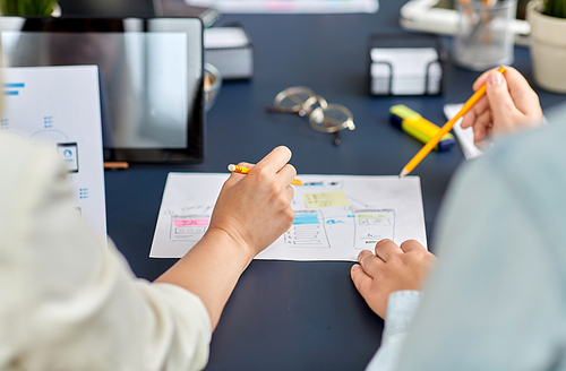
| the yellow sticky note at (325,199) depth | 100.5 cm. |
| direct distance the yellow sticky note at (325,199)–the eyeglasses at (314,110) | 21.3 cm. |
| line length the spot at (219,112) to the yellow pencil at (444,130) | 32.2 cm. |
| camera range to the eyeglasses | 118.1 cm. |
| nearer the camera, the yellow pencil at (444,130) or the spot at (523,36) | The yellow pencil at (444,130). |
